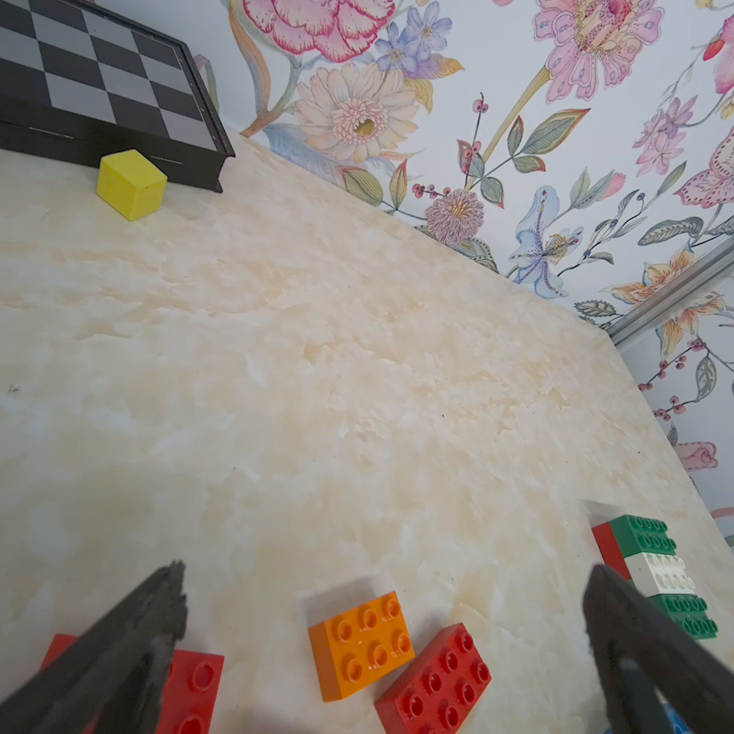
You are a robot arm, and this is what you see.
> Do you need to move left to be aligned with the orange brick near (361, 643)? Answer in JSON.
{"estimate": true}
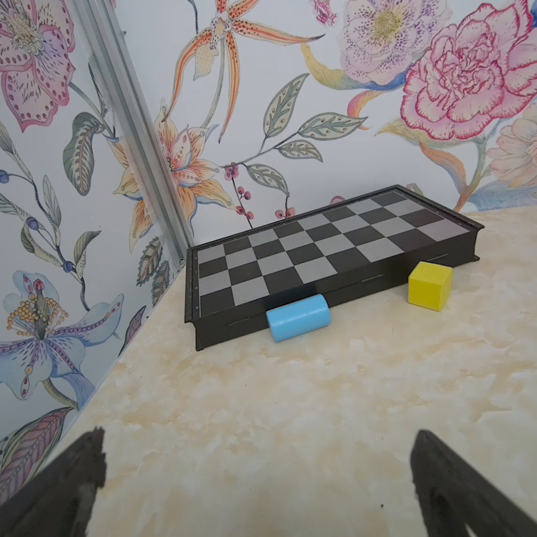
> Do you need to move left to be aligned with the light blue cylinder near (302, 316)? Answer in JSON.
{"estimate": false}
